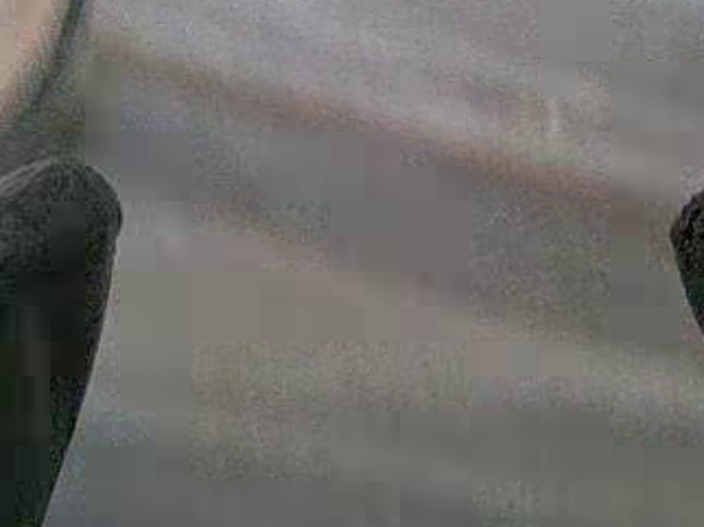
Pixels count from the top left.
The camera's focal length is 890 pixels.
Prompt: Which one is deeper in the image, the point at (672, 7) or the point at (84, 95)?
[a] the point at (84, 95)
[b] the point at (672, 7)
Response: [b]

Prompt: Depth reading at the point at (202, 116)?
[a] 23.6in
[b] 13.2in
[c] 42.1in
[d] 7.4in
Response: [d]

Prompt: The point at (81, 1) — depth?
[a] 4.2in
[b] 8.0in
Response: [b]

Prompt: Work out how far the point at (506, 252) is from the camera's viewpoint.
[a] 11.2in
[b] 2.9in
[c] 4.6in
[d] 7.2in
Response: [d]

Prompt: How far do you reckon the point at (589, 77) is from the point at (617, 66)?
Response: 0.5in.

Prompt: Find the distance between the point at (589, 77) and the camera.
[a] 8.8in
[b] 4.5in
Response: [a]

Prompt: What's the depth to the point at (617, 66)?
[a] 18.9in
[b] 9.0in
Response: [b]

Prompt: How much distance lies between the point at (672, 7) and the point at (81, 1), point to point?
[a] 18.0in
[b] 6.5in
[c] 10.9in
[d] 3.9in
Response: [b]

